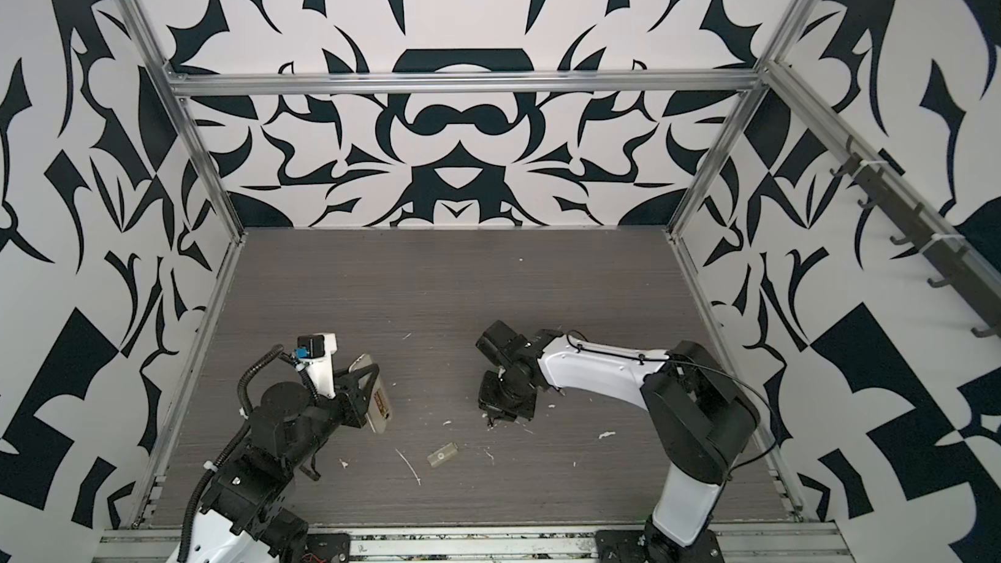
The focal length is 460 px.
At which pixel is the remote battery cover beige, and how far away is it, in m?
(450, 450), 0.866 m
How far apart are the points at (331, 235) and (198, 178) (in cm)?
33.6
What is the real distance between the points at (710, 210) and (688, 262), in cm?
15.1
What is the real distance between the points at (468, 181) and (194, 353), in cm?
76.0
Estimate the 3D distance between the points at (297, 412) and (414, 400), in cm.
40.8
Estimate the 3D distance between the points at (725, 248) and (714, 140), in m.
0.251
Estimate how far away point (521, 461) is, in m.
0.858
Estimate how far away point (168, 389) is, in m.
0.971
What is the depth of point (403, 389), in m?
0.950
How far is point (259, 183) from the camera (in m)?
1.156
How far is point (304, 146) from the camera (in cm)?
108.2
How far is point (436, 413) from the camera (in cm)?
91.7
